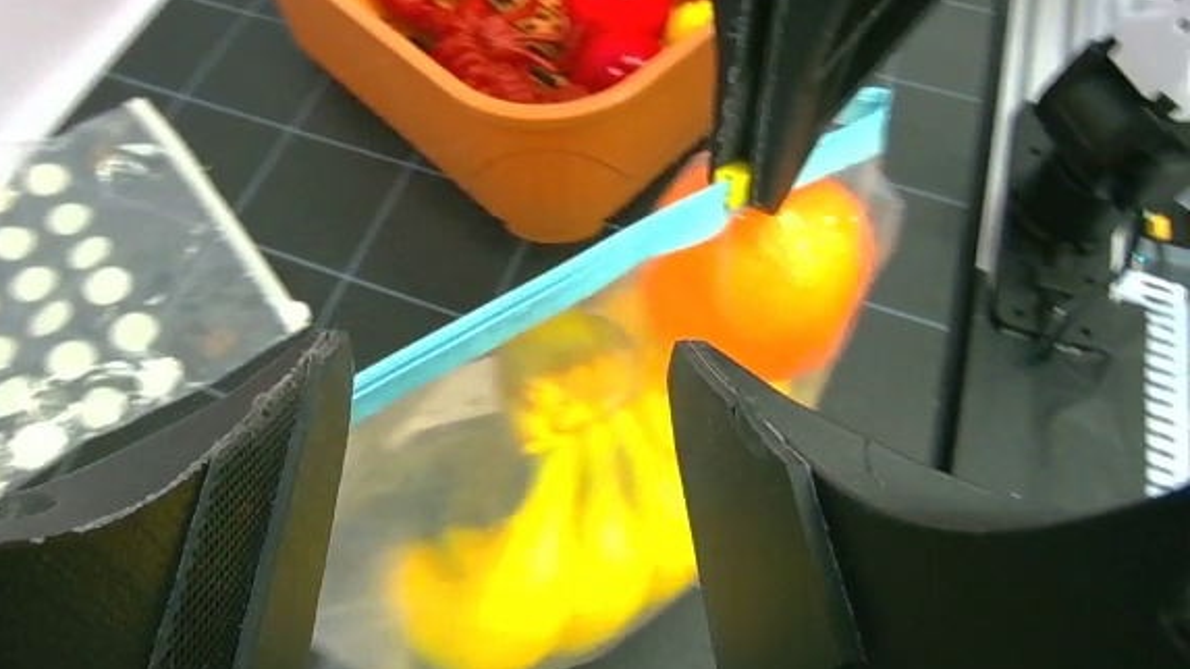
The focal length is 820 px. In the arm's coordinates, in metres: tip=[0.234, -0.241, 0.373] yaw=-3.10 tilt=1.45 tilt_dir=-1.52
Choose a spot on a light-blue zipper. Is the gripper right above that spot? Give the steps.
Light-blue zipper: at (688, 223)
Spot straight below the gripper: (550, 541)
Offset right in the image ≈ 0.043 m
Offset up in the image ≈ 0.056 m
Image right, in the arm's axes = (cos(yaw), sin(yaw)) = (cos(-3.10), sin(-3.10)) = (-0.999, -0.042)
Image up, in the arm's axes = (-sin(yaw), cos(yaw)) = (0.042, -0.999)
Move = offset right × image right + offset up × image up = 0.043 × (-0.999, -0.042) + 0.056 × (0.042, -0.999) = (-0.041, -0.058) m
Target = tip + move = (0.234, -0.241) + (-0.041, -0.058) = (0.193, -0.299) m
Length of the move = √((-0.041)² + (-0.058)²) = 0.071 m
Lined up (within 0.02 m)? 0.071 ≥ 0.02, so no
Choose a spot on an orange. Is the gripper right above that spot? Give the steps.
Orange: at (771, 291)
Spot straight below the gripper: (550, 541)
Offset right in the image ≈ 0.069 m
Offset up in the image ≈ 0.053 m
Image right, in the arm's axes = (cos(yaw), sin(yaw)) = (cos(-3.10), sin(-3.10)) = (-0.999, -0.042)
Image up, in the arm's axes = (-sin(yaw), cos(yaw)) = (0.042, -0.999)
Move = offset right × image right + offset up × image up = 0.069 × (-0.999, -0.042) + 0.053 × (0.042, -0.999) = (-0.067, -0.056) m
Target = tip + move = (0.234, -0.241) + (-0.067, -0.056) = (0.167, -0.297) m
Length of the move = √((-0.067)² + (-0.056)²) = 0.087 m
Lined up (within 0.02 m)? 0.087 ≥ 0.02, so no
